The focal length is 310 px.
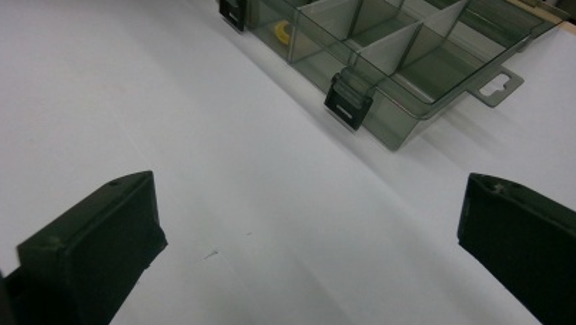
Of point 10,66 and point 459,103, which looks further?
point 459,103

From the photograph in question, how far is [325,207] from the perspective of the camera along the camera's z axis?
160mm

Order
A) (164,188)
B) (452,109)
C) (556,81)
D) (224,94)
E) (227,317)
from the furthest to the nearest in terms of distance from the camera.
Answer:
(556,81) > (452,109) > (224,94) > (164,188) > (227,317)

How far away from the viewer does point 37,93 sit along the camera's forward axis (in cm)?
17.5

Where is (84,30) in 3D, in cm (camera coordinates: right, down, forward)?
(-14.2, -9.2, 21.1)

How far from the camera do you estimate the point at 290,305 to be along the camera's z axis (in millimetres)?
131

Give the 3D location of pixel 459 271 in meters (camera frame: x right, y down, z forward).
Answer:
(0.083, 0.053, 0.151)

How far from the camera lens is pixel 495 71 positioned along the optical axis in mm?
187

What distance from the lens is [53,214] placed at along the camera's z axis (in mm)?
138

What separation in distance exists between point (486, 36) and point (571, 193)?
12.3cm

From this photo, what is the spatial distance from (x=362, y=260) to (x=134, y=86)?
0.165 metres

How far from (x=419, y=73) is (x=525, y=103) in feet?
0.283

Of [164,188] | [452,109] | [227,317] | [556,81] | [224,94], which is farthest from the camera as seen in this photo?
[556,81]

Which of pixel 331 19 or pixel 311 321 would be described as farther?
pixel 331 19

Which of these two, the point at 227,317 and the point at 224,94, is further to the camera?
the point at 224,94

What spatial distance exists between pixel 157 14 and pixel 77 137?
0.122 meters

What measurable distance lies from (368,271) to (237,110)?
0.116m

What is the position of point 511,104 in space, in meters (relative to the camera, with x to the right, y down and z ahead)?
(0.164, -0.042, 0.230)

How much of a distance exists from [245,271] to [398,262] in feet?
0.237

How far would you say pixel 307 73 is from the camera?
0.209 metres

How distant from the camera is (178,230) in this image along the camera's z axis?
14.2 cm

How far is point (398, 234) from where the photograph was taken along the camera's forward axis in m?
0.157

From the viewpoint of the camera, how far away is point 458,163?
7.49 inches
